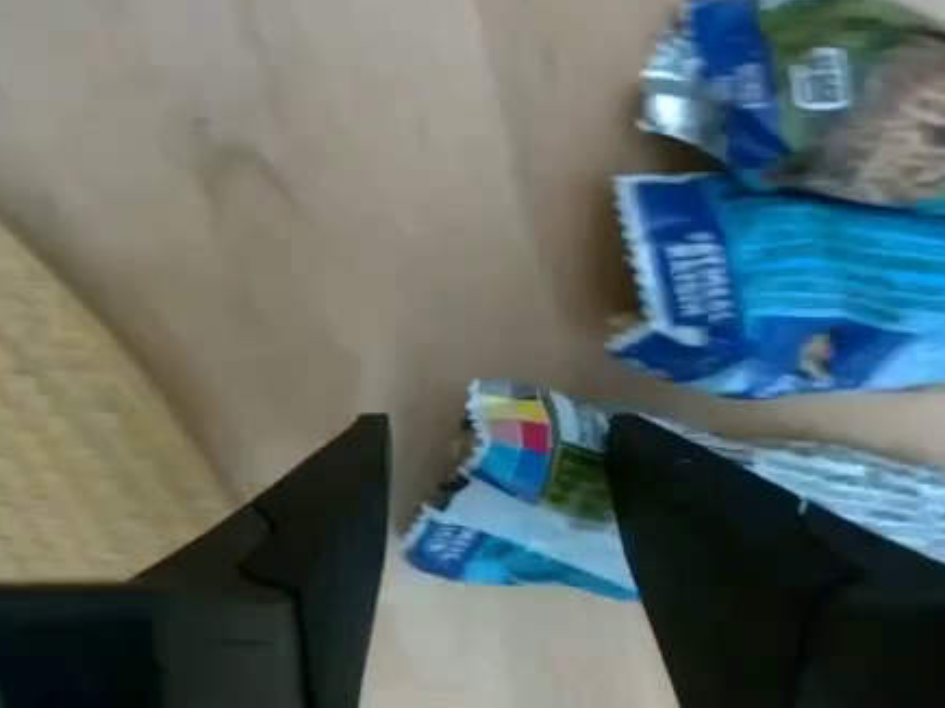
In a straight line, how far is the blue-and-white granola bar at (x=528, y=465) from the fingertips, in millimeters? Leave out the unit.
7

